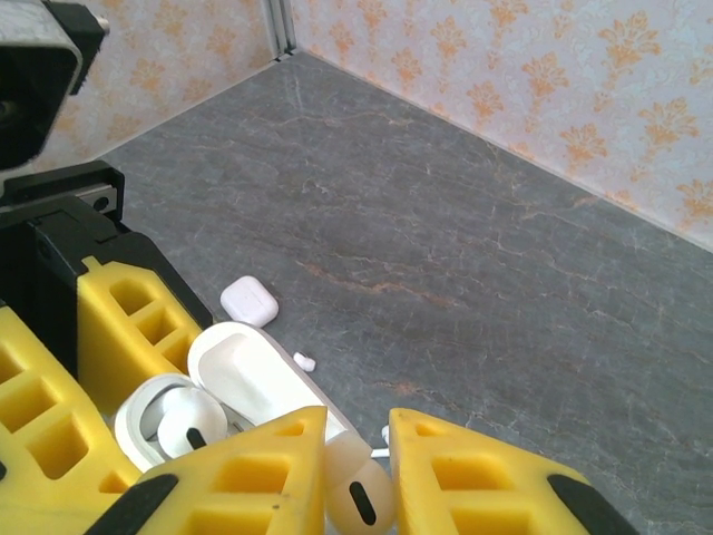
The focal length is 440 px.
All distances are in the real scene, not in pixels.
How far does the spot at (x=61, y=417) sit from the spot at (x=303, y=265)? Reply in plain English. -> The 3D distance between the spot at (x=303, y=265) and the spot at (x=61, y=417) comes to 388 millimetres.
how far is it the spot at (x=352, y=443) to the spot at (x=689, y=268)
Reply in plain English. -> Between the spot at (x=352, y=443) and the spot at (x=689, y=268), the distance is 506 millimetres.
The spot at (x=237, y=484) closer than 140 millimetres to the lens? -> Yes
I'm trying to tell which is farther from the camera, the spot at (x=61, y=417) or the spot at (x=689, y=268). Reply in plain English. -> Of the spot at (x=61, y=417) and the spot at (x=689, y=268), the camera is farther from the spot at (x=689, y=268).
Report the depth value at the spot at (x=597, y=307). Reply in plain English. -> The spot at (x=597, y=307) lies at roughly 435 millimetres from the camera.
